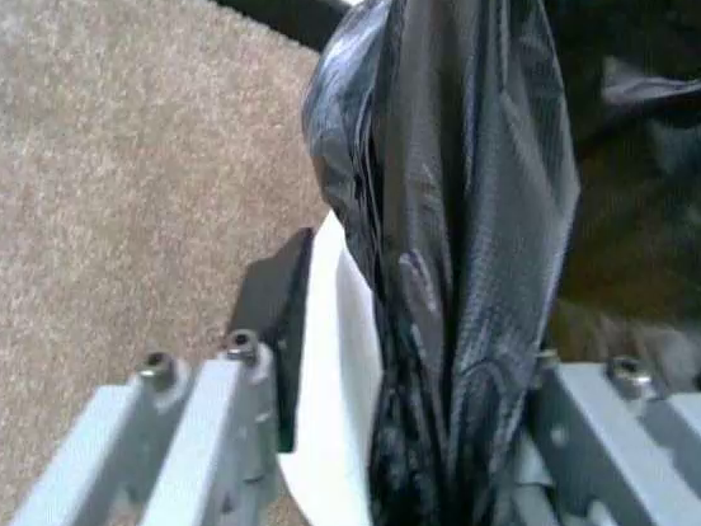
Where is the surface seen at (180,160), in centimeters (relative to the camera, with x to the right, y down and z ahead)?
(-13.8, -6.2, 32.7)

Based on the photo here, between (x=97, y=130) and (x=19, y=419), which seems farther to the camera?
(x=97, y=130)

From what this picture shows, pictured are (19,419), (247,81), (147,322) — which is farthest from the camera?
(247,81)

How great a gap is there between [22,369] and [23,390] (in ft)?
0.03

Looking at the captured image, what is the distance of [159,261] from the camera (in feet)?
0.99

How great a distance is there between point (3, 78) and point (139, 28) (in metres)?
0.10

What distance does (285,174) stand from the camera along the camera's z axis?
0.37 meters

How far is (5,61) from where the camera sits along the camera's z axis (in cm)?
28.0

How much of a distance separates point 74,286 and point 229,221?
4.54 inches

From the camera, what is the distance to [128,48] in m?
0.33

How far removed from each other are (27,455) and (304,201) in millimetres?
242

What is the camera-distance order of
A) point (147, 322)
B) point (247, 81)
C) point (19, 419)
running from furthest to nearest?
point (247, 81) → point (147, 322) → point (19, 419)

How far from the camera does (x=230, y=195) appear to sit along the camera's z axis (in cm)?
34.1

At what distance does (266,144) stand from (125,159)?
0.12 m

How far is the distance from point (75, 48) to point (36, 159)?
0.08 meters

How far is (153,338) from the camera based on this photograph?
286 mm

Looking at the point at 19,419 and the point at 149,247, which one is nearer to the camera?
the point at 19,419

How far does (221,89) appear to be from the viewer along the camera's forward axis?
1.180 ft

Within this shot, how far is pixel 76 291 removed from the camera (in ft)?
0.88

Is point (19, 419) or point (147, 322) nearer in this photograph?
point (19, 419)

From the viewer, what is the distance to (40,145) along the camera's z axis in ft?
0.92

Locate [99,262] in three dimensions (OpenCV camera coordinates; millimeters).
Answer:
(-176, 0, 281)

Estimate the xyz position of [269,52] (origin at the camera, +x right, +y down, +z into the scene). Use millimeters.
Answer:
(-78, -152, 392)
